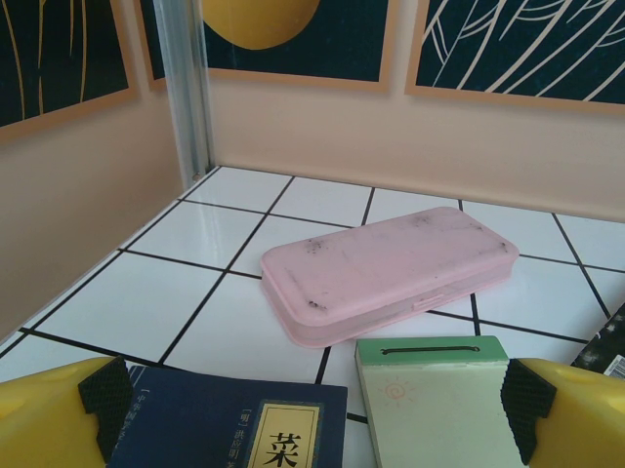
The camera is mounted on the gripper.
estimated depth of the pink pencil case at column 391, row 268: 28.7 cm
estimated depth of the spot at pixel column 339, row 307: 25.3 cm
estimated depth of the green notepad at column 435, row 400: 21.3 cm
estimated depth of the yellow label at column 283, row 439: 19.3 cm
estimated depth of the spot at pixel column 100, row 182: 36.3 cm
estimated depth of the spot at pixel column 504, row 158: 44.4 cm
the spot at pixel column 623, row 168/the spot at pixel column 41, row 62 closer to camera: the spot at pixel column 41, row 62
